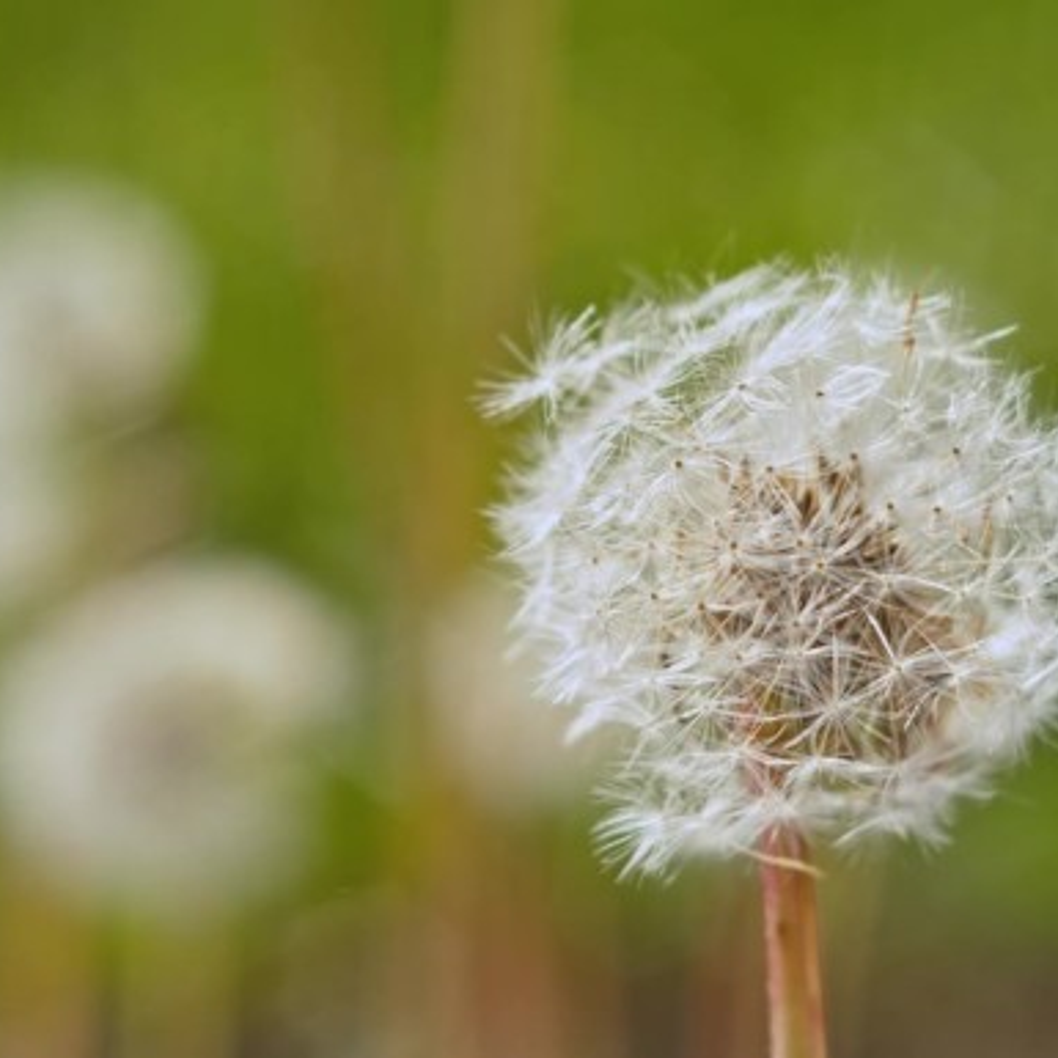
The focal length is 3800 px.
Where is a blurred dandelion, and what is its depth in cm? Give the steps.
Position in the image: (166, 735)
Opposite edges: (45, 869), (303, 586)
Size in pixels = sqrt((303 - 45)^2 + (869 - 586)^2) = 383 px
Actual size ≈ 4.7 cm
Distance = focal length * actual size / size in pixels = 3800 * 4.7 / 383 = 46.6 cm
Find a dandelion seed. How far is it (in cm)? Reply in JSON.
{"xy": [801, 559], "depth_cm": 25.9}
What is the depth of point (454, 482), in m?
0.381
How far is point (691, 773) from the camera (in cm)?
26.0
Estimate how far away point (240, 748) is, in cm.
46.1
